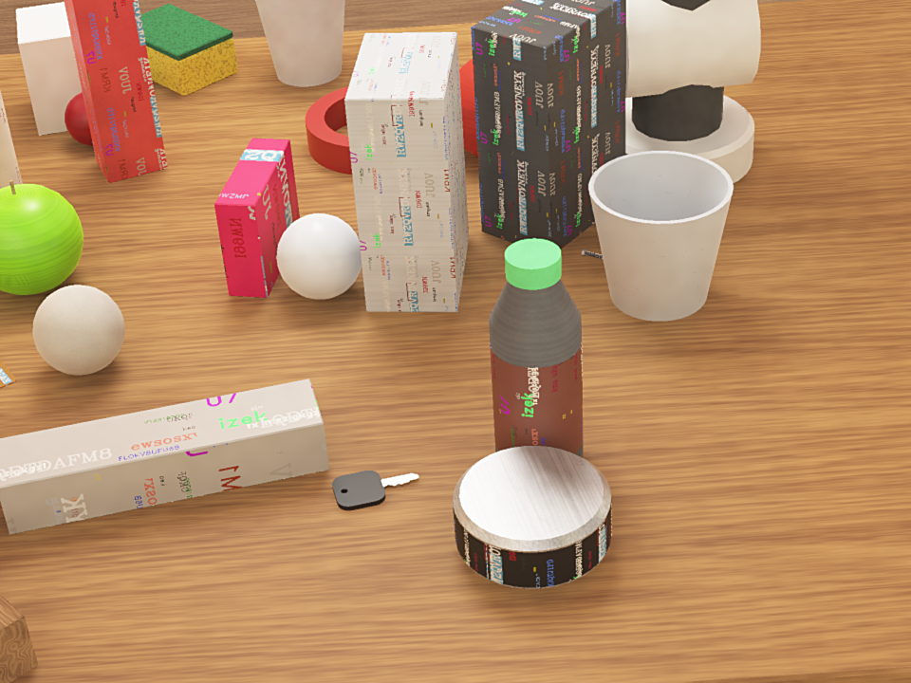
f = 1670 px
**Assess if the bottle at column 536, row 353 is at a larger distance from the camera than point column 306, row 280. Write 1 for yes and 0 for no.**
0

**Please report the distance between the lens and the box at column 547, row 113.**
Around 1.077 metres

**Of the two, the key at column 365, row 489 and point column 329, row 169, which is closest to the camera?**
The key at column 365, row 489

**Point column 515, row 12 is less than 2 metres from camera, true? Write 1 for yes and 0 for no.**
1

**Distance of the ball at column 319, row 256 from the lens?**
Around 1.078 metres

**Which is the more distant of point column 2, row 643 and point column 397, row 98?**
Point column 397, row 98

